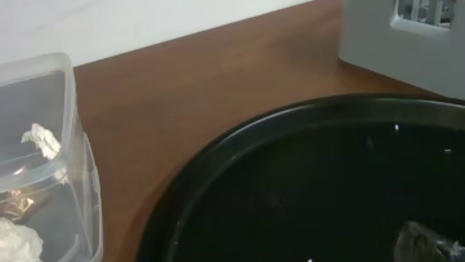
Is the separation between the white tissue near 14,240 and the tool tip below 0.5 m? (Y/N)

Y

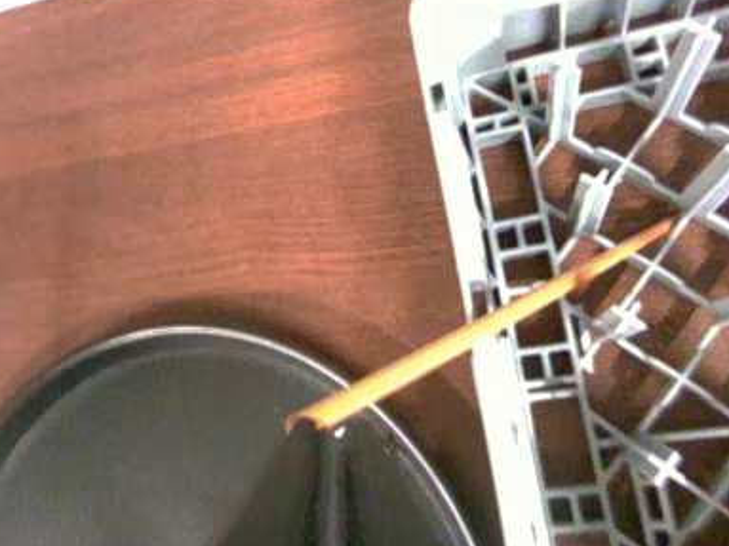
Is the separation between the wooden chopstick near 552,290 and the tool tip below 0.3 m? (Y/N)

Y

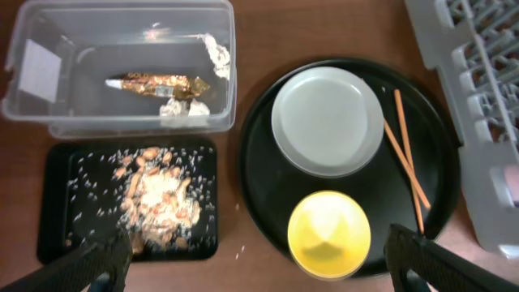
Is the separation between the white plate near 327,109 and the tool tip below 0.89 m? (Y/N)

Y

